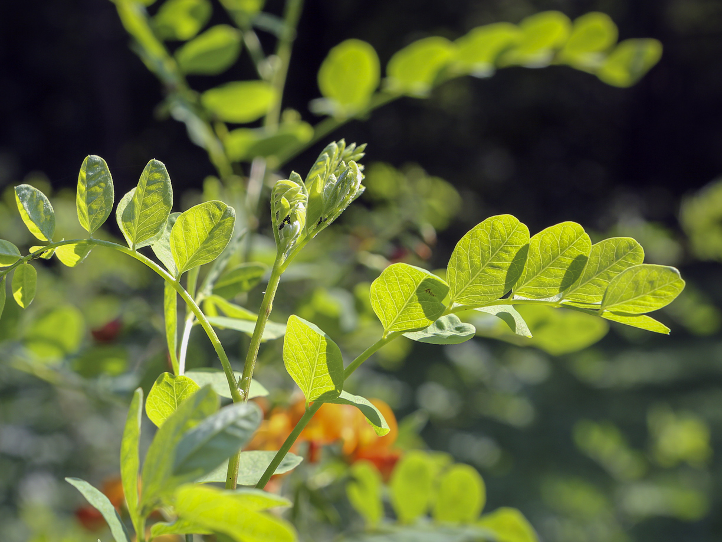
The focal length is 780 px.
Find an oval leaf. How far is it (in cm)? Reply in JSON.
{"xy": [488, 260], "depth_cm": 26.5}
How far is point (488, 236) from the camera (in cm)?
26.4
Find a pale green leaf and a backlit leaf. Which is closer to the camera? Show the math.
Pale green leaf: at (131, 457), depth: about 23.1 cm
Backlit leaf: at (253, 467), depth: about 28.4 cm
Compare the depths: 23.1 < 28.4
Closer to the camera: pale green leaf
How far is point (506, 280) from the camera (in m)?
0.266
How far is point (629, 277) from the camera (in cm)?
25.5
